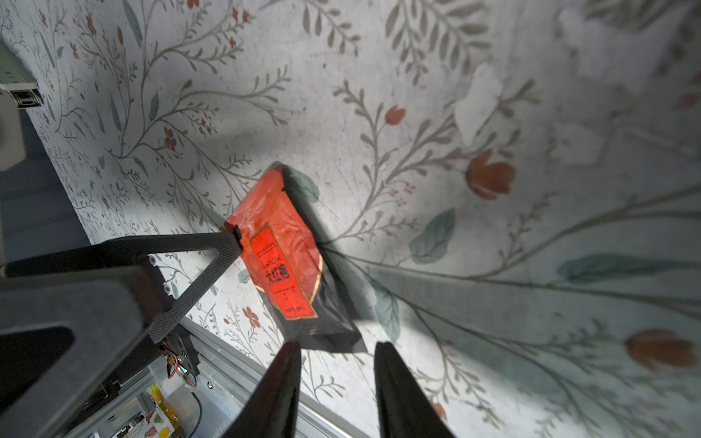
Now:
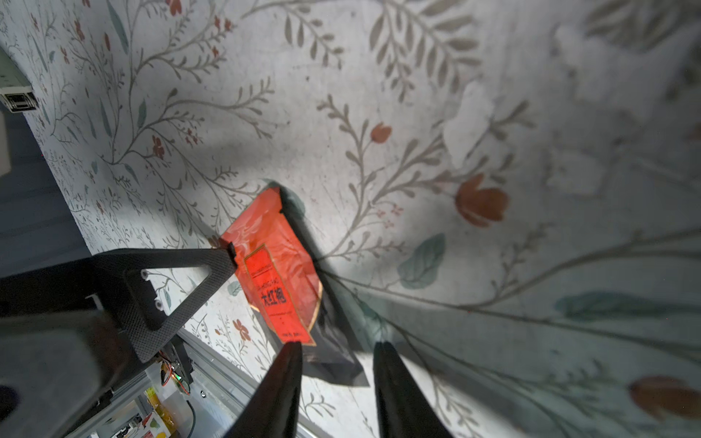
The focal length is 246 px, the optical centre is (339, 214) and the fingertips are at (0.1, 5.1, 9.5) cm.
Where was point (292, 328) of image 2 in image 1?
[295, 303]
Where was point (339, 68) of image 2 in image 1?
[355, 54]
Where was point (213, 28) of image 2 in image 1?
[231, 19]
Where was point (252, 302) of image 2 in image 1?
[257, 283]
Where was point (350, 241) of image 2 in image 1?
[363, 221]
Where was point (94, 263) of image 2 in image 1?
[104, 248]
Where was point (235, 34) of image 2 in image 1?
[253, 24]
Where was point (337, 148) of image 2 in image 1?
[352, 131]
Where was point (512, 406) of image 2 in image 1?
[518, 370]
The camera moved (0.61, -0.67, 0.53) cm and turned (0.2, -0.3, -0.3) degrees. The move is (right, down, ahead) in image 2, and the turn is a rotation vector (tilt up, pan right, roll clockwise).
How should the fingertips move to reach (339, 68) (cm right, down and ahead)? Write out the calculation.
Same point in image 1: (355, 54)
Lens distortion: small
Corrected for the turn = (355, 54) rotated by (-0.2, 0.3, 0.3) degrees = (357, 55)
Disparity in x = 357 - 339 = 18 px
Pixels from centre = 357 - 339 = 18 px
Depth = (focal length × move right - pixels from centre × move ahead) / disparity = (246 × 0.61 - 18 × 0.53) / 18 = (150.06 - 9.54) / 18 = 140.52 / 18 = 7.8 cm
Right of the camera ≈ 0.0 cm
Down from the camera ≈ -4.3 cm
Offset = (right, down, depth) - fingertips = (0.0, -4.3, 7.8) - (0.1, 5.1, 9.5) = (-0.1, -9.4, -1.7) cm
Between the fingers? no
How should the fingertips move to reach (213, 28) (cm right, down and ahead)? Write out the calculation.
Same point in image 1: (231, 19)
Lens distortion: small
Corrected for the turn = (231, 19) rotated by (-0.2, 0.3, 0.3) degrees = (234, 20)
Disparity in x = 234 - 213 = 21 px
Pixels from centre = 234 - 339 = -105 px
Depth = (focal length × move right - pixels from centre × move ahead) / disparity = (246 × 0.61 - (-105) × 0.53) / 21 = (150.06 - (-55.65)) / 21 = 205.71 / 21 = 9.8 cm
Right of the camera ≈ -5.0 cm
Down from the camera ≈ -7.0 cm
Offset = (right, down, depth) - fingertips = (-5.0, -7.0, 9.8) - (0.1, 5.1, 9.5) = (-5.1, -12.1, 0.3) cm
Between the fingers? no
